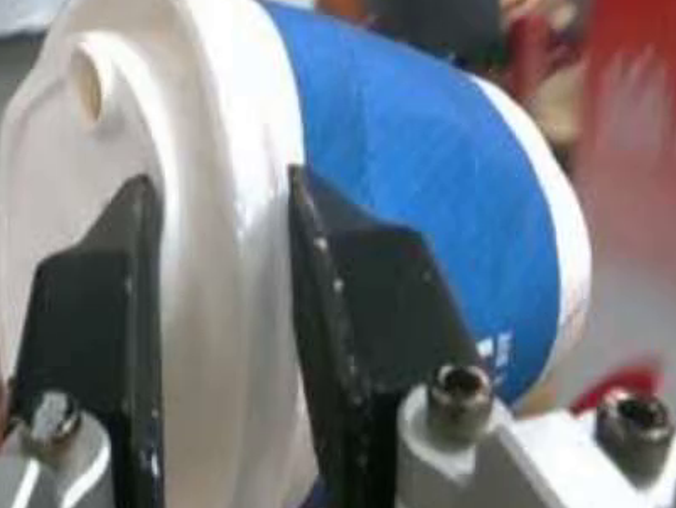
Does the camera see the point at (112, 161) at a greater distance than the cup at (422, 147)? No
